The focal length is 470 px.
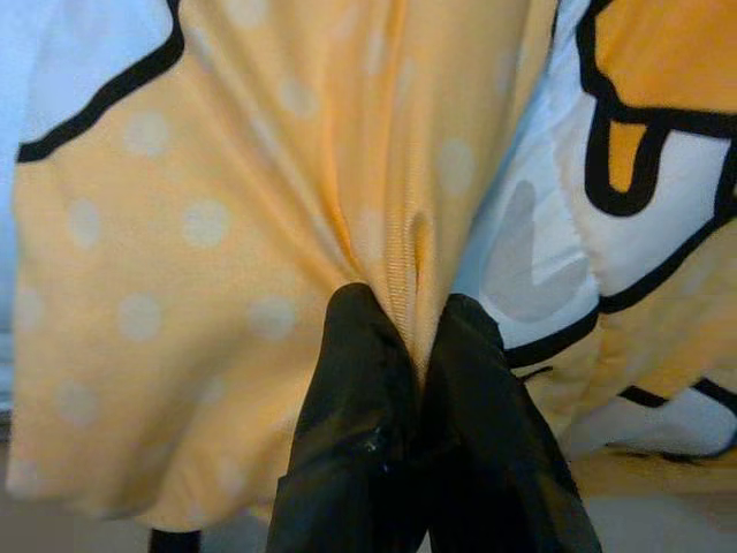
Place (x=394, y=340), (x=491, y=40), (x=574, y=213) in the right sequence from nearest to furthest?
(x=394, y=340) < (x=491, y=40) < (x=574, y=213)

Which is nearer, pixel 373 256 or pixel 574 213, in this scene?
pixel 373 256

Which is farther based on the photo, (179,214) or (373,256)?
(179,214)

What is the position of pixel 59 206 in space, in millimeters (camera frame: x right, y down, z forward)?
(-77, -17, 117)

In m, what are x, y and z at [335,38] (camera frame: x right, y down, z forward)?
(-0.007, -0.054, 0.107)

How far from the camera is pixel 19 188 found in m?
0.121

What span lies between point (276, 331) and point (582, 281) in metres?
0.078

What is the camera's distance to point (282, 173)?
4.23 inches

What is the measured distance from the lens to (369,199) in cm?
9.0

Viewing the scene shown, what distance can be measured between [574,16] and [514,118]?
3.3 centimetres

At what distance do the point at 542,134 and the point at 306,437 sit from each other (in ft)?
0.308

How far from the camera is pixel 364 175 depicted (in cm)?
9.4

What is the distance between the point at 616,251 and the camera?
117mm

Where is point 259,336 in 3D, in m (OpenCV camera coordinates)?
(-0.024, 0.014, 0.107)

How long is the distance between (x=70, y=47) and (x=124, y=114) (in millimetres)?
27

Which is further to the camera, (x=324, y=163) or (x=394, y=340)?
(x=324, y=163)

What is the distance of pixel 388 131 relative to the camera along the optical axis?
0.298 ft

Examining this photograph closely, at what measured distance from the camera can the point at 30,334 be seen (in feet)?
0.387

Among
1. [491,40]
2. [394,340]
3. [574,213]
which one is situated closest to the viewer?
[394,340]

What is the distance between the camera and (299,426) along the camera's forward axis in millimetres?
66

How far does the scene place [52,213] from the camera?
11.8 centimetres

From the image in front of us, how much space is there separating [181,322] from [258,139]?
0.046 metres
